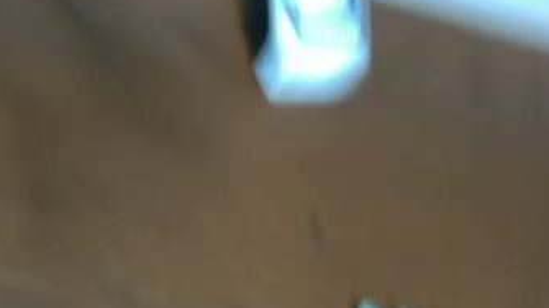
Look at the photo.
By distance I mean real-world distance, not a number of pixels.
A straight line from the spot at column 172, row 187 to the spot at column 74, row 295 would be 0.11 m long.
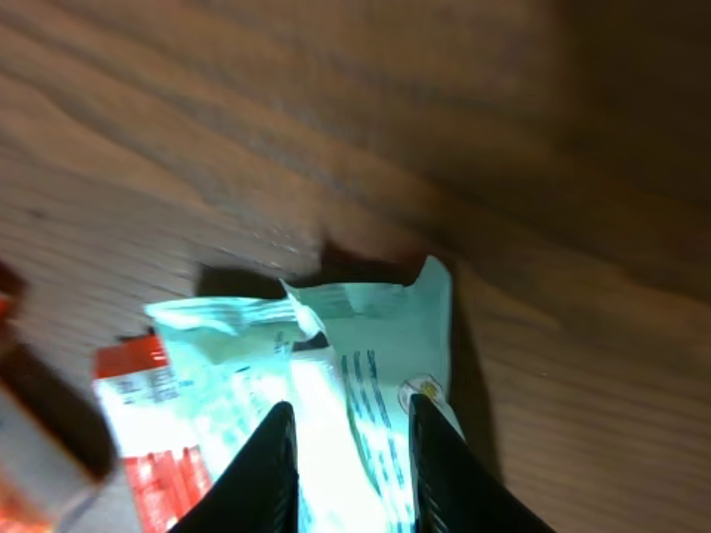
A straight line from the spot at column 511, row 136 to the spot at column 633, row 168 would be 0.04 m long.
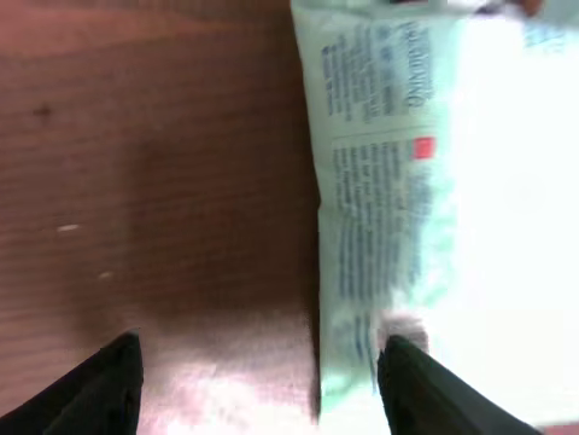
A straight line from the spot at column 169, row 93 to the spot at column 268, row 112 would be 0.03 m long.
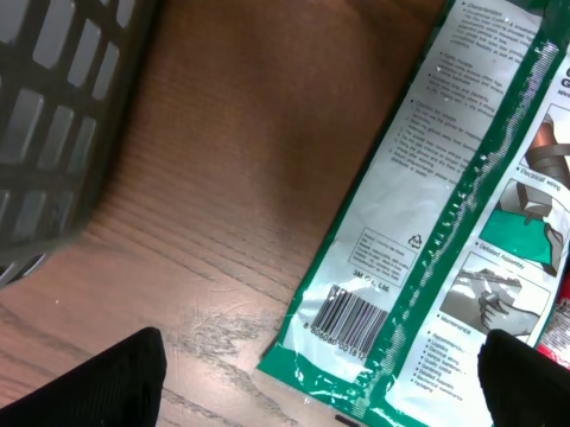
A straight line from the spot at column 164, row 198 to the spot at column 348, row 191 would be 0.11 m long.
